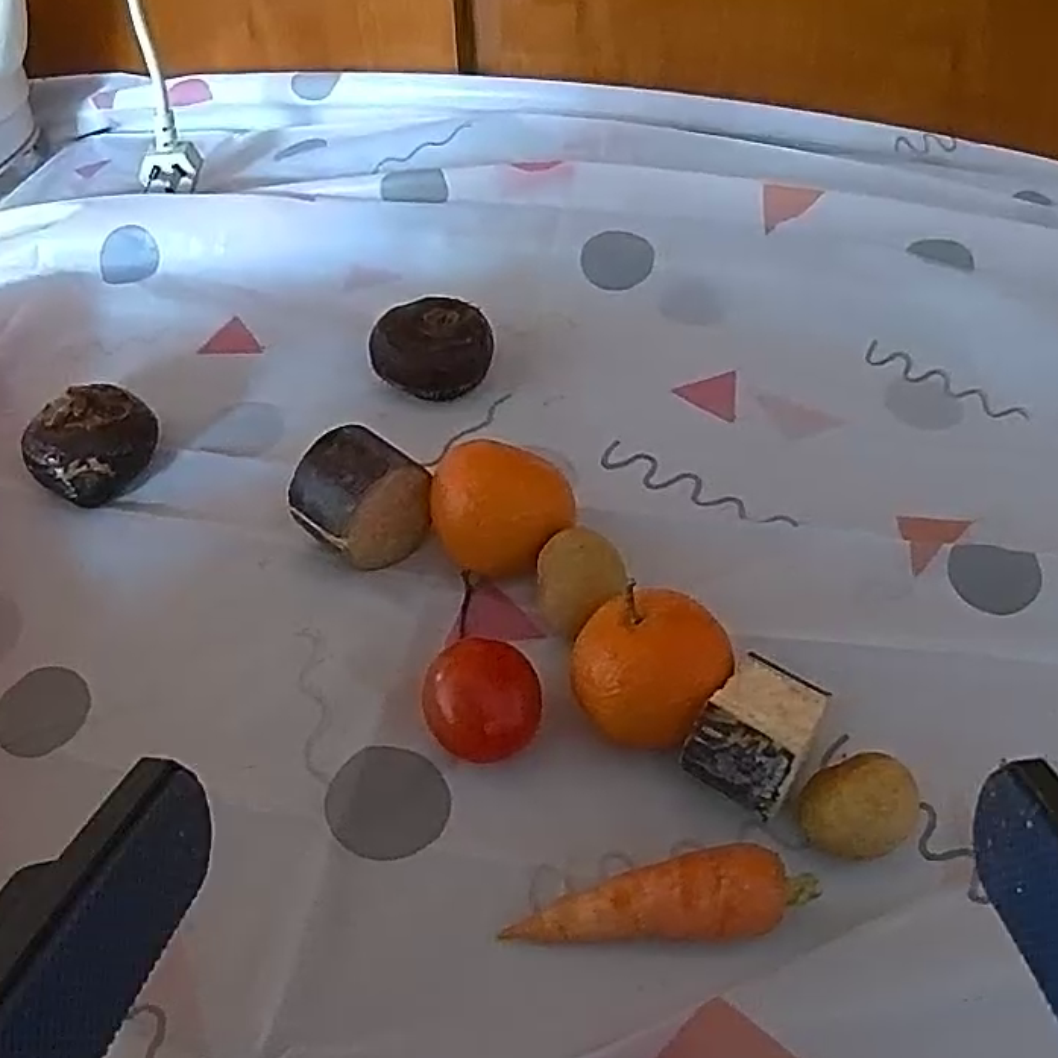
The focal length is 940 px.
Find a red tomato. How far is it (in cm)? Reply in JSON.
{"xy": [478, 685], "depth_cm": 21.5}
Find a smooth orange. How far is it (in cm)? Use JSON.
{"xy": [648, 658], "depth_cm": 21.1}
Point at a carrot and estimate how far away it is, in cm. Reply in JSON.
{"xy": [724, 890], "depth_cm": 18.1}
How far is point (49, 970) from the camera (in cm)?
6.6
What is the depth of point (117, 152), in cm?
49.5
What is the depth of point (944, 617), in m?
0.257
